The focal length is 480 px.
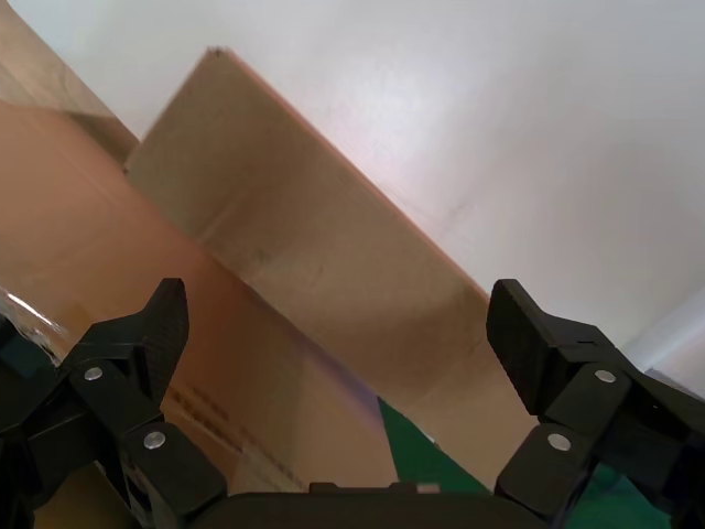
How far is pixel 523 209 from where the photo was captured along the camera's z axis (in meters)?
0.438

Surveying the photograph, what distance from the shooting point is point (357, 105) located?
385 mm

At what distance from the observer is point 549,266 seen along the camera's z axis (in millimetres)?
461

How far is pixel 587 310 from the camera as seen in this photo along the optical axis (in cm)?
48.4

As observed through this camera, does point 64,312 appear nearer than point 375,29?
Yes

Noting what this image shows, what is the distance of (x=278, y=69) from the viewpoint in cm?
36.6

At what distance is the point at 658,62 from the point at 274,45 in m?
0.314

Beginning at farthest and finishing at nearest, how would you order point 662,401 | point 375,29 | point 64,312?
1. point 375,29
2. point 64,312
3. point 662,401

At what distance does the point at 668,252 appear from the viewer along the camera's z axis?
0.477m

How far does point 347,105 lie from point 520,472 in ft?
1.127

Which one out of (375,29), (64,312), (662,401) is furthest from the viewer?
(375,29)

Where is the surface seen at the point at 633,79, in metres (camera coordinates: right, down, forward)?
(0.231, -0.153, 0.417)

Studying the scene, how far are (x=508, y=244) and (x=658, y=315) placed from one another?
18.5 centimetres

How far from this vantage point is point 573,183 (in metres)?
0.438

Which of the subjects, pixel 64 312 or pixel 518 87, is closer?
pixel 64 312

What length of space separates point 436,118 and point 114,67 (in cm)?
25.4

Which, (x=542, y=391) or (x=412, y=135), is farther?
(x=412, y=135)

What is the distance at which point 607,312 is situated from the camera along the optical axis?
0.489 meters

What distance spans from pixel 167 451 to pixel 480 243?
393 mm

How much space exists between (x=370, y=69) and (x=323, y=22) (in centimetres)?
5.0

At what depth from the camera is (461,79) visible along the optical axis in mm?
393

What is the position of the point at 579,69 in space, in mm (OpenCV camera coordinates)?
(184, -158, 406)

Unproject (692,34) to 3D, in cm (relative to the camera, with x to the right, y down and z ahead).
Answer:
(27.3, -18.6, 41.2)
